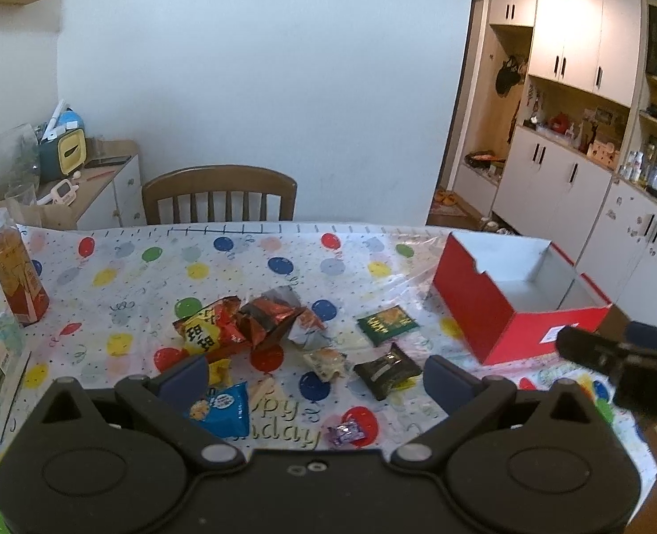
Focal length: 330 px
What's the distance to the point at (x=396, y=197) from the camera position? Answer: About 57.7 in from the camera.
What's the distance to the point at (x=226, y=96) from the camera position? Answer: About 41.3 in from the camera.
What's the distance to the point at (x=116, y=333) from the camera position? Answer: About 15.3 in from the camera.
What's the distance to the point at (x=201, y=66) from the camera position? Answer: About 37.8 in from the camera.
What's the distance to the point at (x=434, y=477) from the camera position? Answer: About 2.0 in from the camera.
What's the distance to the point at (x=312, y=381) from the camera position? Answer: About 15.1 in from the camera.
